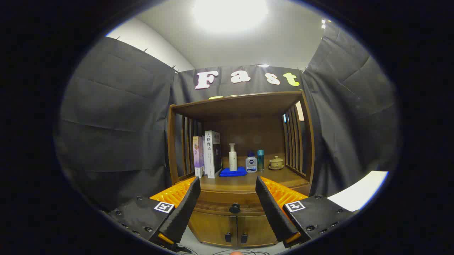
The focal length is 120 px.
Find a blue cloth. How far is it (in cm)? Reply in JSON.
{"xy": [226, 173], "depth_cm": 54.8}
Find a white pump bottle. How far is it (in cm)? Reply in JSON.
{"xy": [232, 153], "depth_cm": 61.2}
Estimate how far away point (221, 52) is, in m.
1.878
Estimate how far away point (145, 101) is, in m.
0.862
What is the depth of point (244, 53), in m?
1.877
